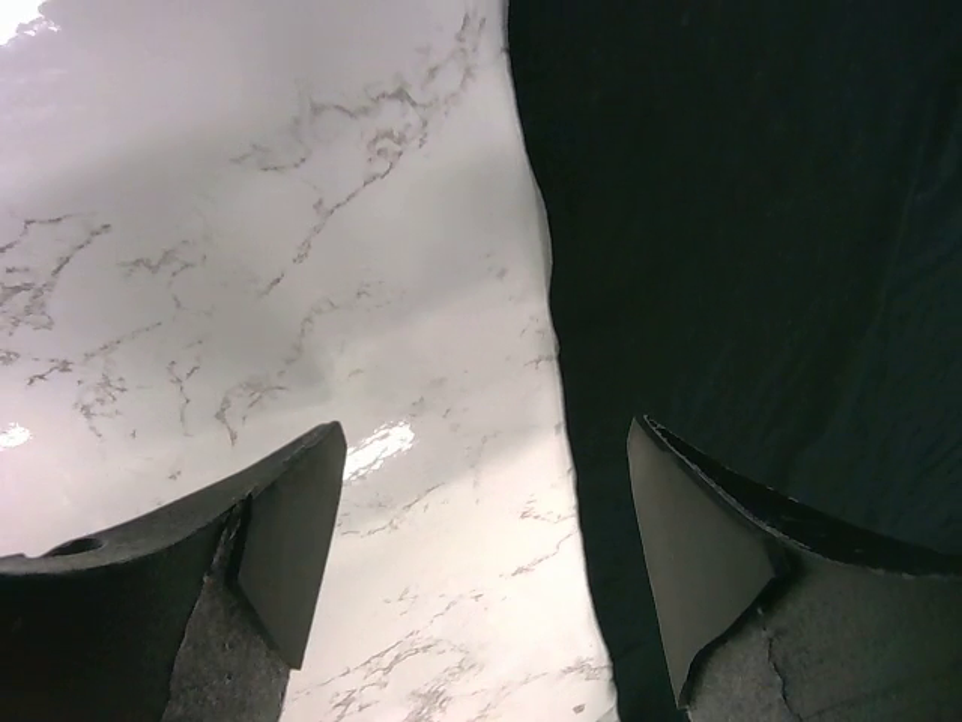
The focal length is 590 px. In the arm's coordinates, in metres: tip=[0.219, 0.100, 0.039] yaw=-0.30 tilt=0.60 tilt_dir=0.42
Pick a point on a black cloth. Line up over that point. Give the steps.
Black cloth: pixel (746, 161)
Going straight down, the gripper lands at: (433, 379)
Error right in the picture: about 0.112 m
Error up in the picture: about 0.054 m
Picture right, in the arm's axes = (cos(yaw), sin(yaw)) = (cos(-0.30), sin(-0.30)) = (0.955, -0.296)
Picture up, in the arm's axes = (-sin(yaw), cos(yaw)) = (0.296, 0.955)
Move = error right * picture right + error up * picture up = 0.112 * (0.955, -0.296) + 0.054 * (0.296, 0.955) = (0.123, 0.018) m
Target = tip + move = (0.219, 0.100) + (0.123, 0.018) = (0.342, 0.118) m
Distance to move = sqrt(0.123^2 + 0.018^2) = 0.124 m
Already lined up (within 0.02 m)? 0.124 >= 0.02, so no
